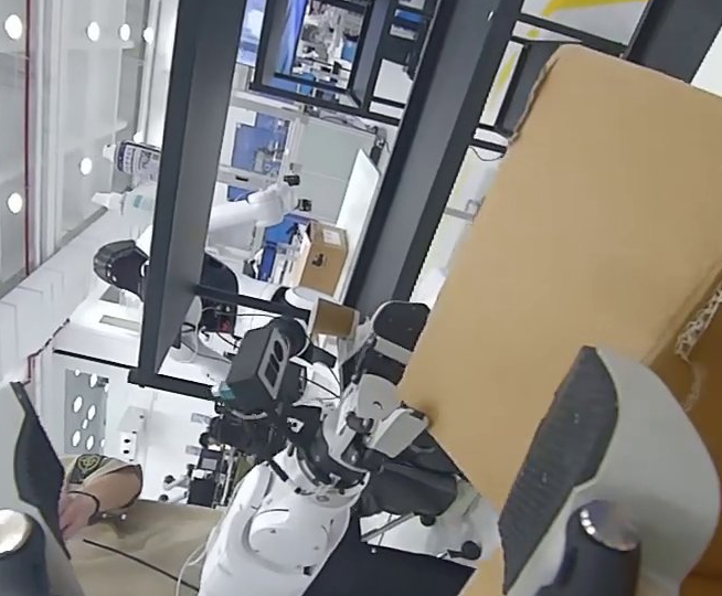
Seen from the camera, which is farther off, the spot at (651, 48) or the spot at (497, 449)?
Options: the spot at (651, 48) | the spot at (497, 449)

the spot at (651, 48)

For this image, determine the depth of the spot at (584, 243).
Options: 47.6 centimeters | 25.2 centimeters

25.2 centimeters

ok so the spot at (208, 34) and the spot at (593, 523), which one is further away from the camera in this shot
Options: the spot at (593, 523) | the spot at (208, 34)

the spot at (208, 34)

